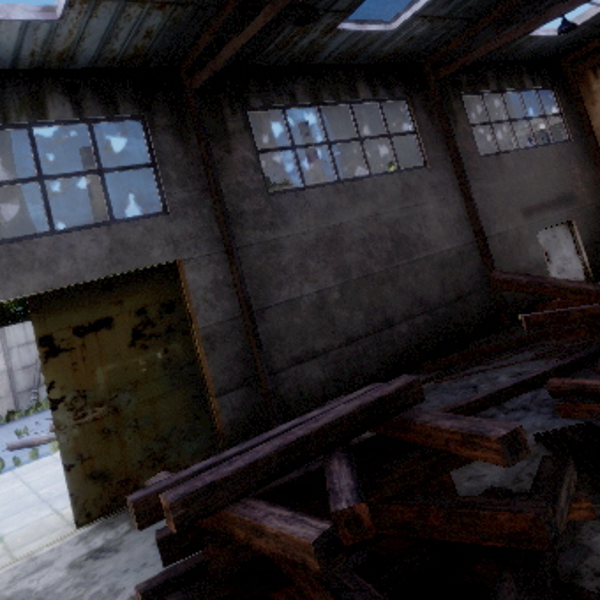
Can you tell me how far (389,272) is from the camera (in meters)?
14.2

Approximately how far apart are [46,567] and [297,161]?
899cm

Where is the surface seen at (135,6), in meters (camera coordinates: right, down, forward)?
(-2.77, -4.92, 8.58)

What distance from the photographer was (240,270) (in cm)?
1138

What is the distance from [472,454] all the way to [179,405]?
7.08m

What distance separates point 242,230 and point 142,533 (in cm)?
578

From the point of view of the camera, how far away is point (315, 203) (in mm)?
13015

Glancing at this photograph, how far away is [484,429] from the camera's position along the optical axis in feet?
15.6

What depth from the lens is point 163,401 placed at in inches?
422

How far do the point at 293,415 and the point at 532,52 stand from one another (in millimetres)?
14760

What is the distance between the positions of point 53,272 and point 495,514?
774cm

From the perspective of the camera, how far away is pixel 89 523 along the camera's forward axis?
9819mm

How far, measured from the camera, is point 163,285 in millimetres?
10867

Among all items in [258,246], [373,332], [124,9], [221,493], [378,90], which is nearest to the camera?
[221,493]

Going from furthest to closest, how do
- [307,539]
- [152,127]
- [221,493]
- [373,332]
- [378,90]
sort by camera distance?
[378,90] > [373,332] > [152,127] > [221,493] > [307,539]

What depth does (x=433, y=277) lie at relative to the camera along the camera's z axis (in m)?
15.1

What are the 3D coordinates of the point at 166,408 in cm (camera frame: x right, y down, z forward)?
(-250, 192, 1075)

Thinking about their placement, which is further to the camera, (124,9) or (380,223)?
(380,223)

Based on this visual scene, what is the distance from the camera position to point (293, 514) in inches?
170

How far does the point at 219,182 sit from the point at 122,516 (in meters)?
6.20

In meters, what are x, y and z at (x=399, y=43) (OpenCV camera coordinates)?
(2.58, -6.69, 13.97)

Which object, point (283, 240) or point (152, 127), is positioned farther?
point (283, 240)
